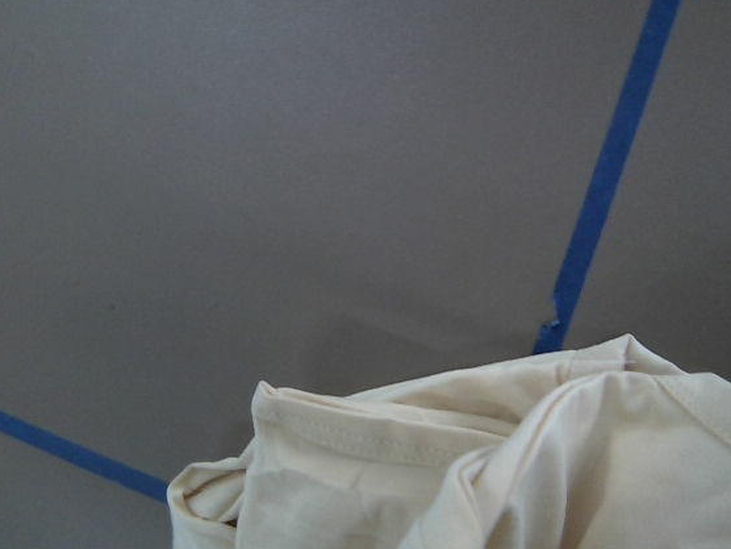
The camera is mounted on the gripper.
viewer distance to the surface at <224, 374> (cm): 27.3
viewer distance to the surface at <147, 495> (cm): 28.9
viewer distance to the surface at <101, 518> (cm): 29.6
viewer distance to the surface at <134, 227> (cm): 27.9
